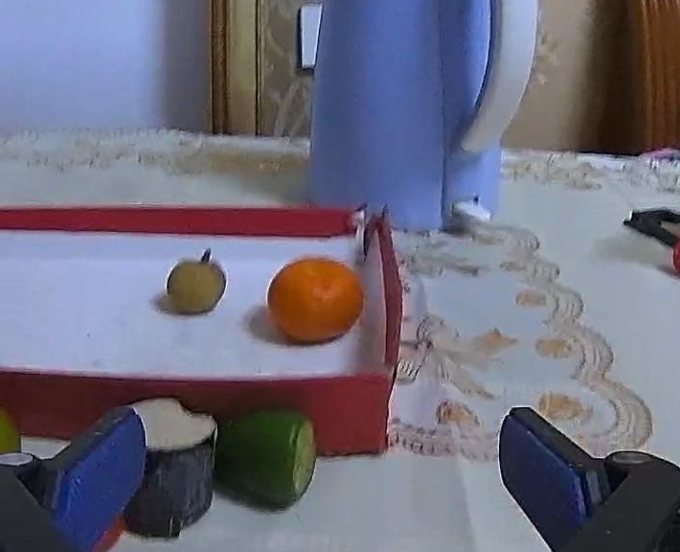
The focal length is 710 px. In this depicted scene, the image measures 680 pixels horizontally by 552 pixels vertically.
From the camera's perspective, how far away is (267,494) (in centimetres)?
22.9

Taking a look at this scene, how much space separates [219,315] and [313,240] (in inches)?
3.47

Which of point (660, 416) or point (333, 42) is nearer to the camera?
point (660, 416)

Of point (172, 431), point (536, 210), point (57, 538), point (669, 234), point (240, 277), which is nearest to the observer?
point (57, 538)

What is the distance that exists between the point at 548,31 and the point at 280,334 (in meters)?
0.938

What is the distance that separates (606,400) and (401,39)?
283mm

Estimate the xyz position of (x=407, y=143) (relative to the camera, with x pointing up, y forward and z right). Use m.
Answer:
(0.091, 0.487, 0.047)

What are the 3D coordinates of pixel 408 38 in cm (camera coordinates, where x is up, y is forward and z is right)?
(16.0, 46.6, 4.7)

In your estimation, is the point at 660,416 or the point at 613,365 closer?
the point at 660,416

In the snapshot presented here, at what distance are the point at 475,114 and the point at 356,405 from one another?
0.266m

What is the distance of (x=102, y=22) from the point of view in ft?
3.421

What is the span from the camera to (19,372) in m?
0.244

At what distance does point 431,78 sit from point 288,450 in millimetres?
321

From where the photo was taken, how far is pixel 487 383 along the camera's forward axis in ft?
1.026

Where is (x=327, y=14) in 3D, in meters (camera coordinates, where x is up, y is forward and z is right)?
(0.191, 0.500, -0.009)

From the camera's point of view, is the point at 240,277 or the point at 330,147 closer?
the point at 240,277

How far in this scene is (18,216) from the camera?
423 millimetres

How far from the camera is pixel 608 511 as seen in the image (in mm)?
79

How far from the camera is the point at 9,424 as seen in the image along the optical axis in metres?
0.230

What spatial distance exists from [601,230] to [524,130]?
26.60 inches

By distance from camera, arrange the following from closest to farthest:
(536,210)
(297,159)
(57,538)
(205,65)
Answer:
(57,538) → (536,210) → (297,159) → (205,65)

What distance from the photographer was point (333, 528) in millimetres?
226

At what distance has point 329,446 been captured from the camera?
0.260 meters
